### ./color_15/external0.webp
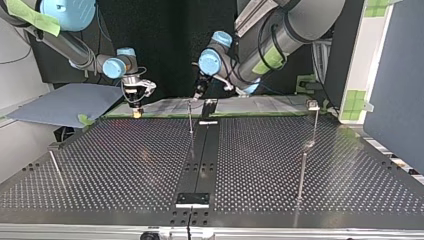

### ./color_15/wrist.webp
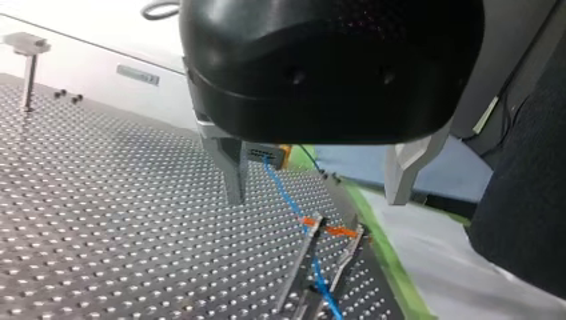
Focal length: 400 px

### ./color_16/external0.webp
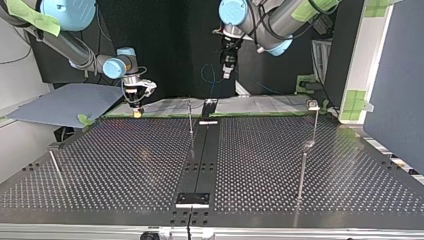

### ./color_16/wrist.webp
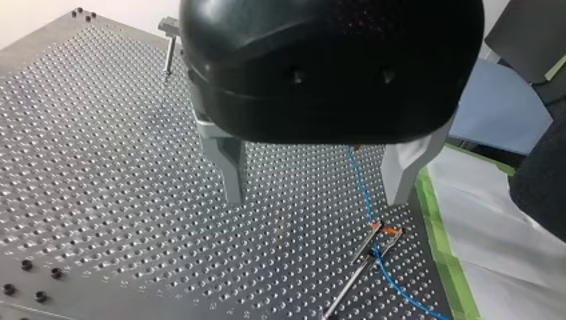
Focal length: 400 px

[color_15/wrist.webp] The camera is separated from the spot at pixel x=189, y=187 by 57.4cm.
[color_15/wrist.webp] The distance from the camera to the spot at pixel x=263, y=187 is 67.4cm.
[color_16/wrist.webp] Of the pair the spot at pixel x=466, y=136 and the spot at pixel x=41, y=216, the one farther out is the spot at pixel x=466, y=136.
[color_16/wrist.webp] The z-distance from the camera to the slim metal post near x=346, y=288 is 46.7cm.
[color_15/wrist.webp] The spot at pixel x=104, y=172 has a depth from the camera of 52.6cm.
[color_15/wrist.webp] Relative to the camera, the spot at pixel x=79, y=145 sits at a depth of 57.2cm.
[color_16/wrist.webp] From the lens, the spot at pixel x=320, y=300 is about 51.7cm away.
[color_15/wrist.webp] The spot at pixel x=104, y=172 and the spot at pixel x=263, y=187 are 24.7cm apart.
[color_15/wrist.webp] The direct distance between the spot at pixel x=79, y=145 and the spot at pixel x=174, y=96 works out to 72.1cm.
